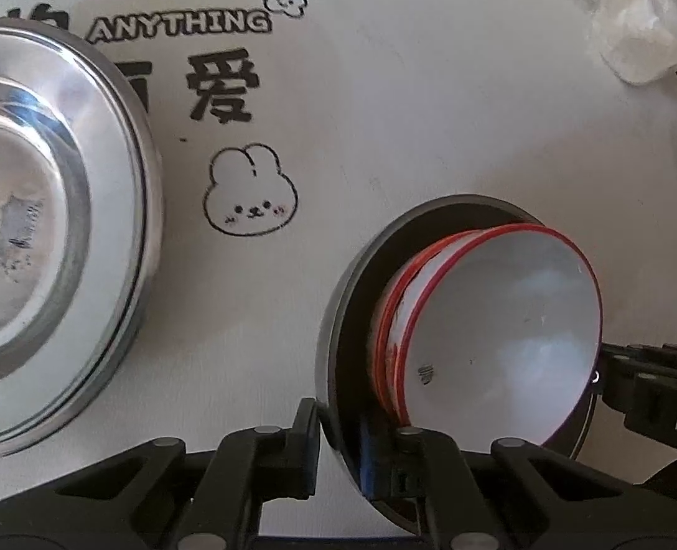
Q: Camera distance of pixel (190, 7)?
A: ~190 mm
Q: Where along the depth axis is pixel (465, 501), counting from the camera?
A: ~68 mm
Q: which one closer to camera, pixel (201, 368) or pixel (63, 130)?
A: pixel (63, 130)
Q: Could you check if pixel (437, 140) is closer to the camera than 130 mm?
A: no
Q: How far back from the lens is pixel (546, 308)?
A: ~157 mm
